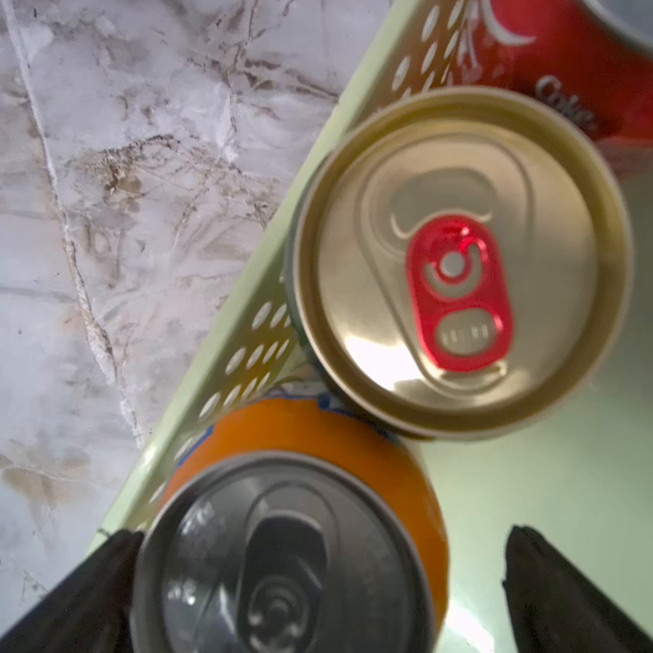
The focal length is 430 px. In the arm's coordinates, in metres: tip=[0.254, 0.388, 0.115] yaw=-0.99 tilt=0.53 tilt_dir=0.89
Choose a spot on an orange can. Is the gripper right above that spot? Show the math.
Orange can: pixel (295, 558)
Going straight down, the gripper lands at: (329, 551)
Gap right in the picture: about -0.002 m
Gap up in the picture: about 0.007 m
Picture right, in the arm's axes = (cos(yaw), sin(yaw)) = (cos(-0.99), sin(-0.99)) = (0.549, -0.836)
Picture up, in the arm's axes = (-sin(yaw), cos(yaw)) = (0.836, 0.549)
Move = gap right * picture right + gap up * picture up = -0.002 * (0.549, -0.836) + 0.007 * (0.836, 0.549) = (0.005, 0.006) m
Target = tip + move = (0.254, 0.388) + (0.005, 0.006) = (0.259, 0.394) m
Length of the move = sqrt(0.005^2 + 0.006^2) = 0.008 m
Lined up (within 0.02 m)? 0.008 < 0.02, so yes
